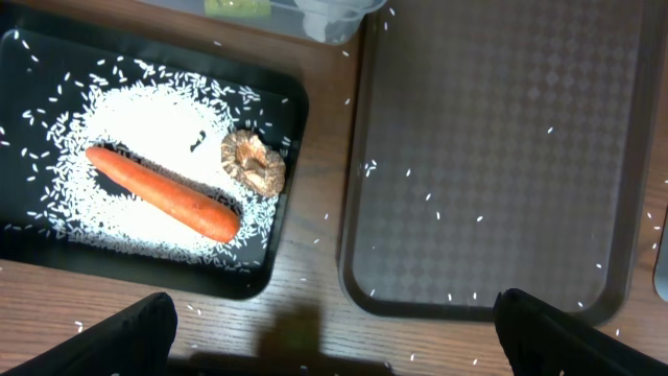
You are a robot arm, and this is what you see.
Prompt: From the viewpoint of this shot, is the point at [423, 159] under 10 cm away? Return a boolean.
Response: False

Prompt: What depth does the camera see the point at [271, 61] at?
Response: 30.4 cm

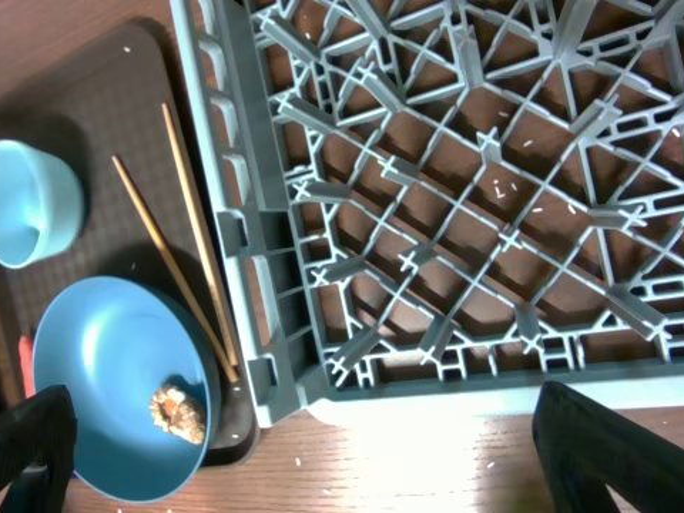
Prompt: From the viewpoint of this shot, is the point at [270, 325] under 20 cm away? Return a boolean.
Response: False

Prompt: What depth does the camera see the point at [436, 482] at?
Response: 36.0 cm

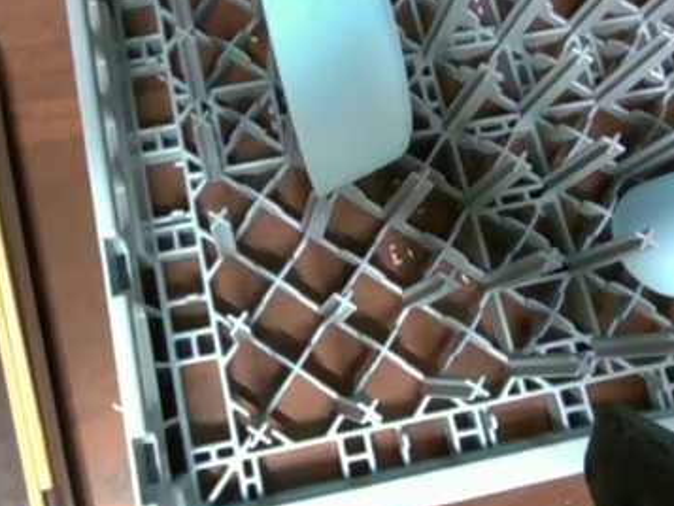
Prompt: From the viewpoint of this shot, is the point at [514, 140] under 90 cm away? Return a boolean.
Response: True

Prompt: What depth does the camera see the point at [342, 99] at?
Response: 23.6 cm

